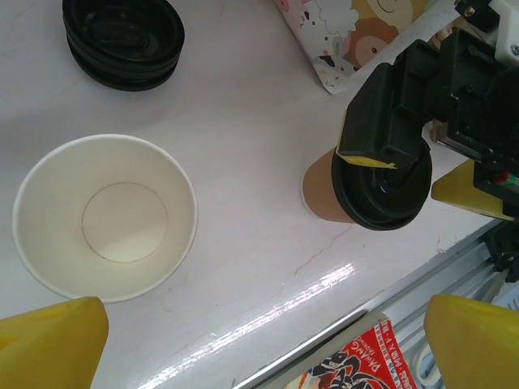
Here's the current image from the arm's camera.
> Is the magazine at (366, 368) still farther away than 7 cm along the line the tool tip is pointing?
Yes.
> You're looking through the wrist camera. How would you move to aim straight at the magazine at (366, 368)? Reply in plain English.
Slide 10.0 cm right and 21.3 cm down.
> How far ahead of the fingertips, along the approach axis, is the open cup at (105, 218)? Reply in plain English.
Approximately 14.1 cm.
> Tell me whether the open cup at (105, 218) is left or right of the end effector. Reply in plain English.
Easy: left.
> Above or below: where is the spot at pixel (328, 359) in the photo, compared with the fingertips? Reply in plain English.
The spot at pixel (328, 359) appears below the fingertips in the photo.
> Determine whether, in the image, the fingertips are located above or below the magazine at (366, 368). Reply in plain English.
In the image, the fingertips are above the magazine at (366, 368).
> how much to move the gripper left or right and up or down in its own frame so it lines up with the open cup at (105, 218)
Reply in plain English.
The gripper should go 12.1 cm left and 5.0 cm down.
